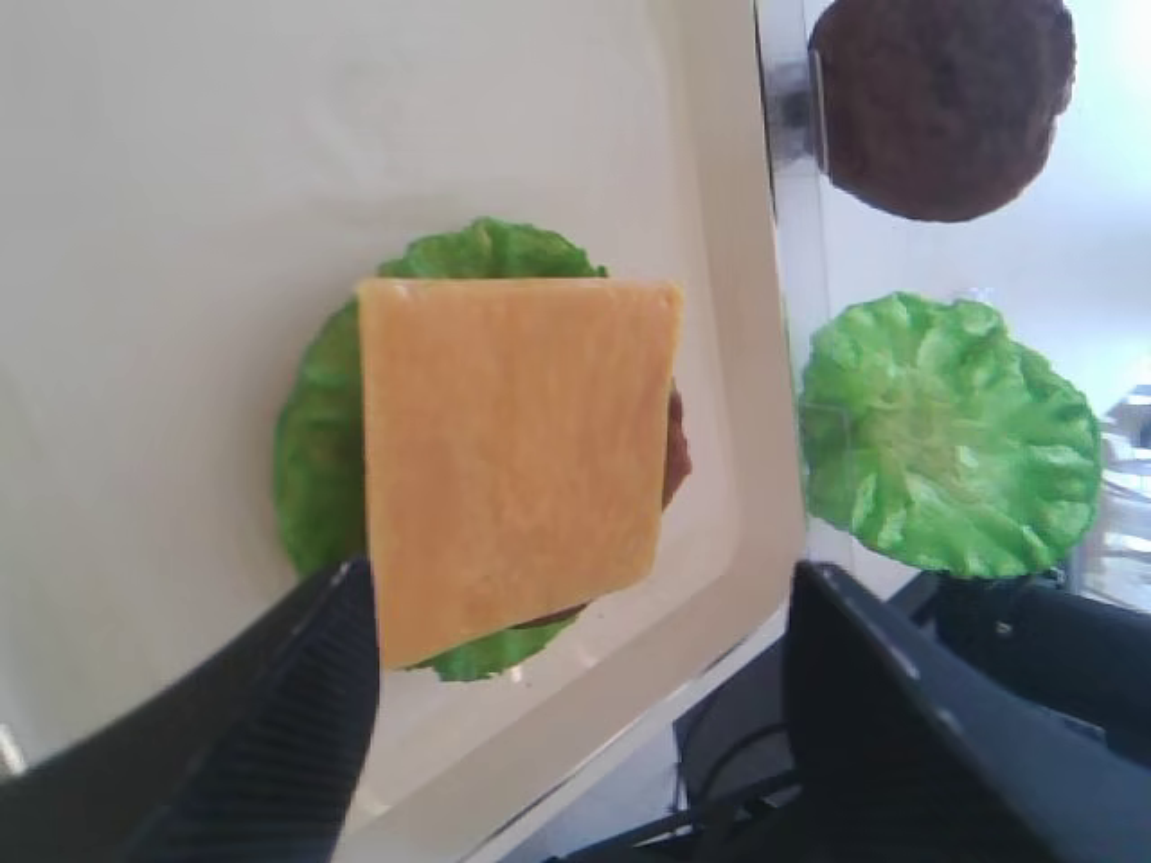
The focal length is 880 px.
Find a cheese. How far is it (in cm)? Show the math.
Position in the image: (517, 391)
Endpoints: (519, 281), (519, 622)
Apparent span = 622 - 281 = 341 px
Physical span: about 8.4 cm
Depth = focal length * physical span / apparent span = 880 * 8.4 / 341 = 21.7 cm
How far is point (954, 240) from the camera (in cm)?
42.9
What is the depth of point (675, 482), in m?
0.248
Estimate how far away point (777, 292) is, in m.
0.301
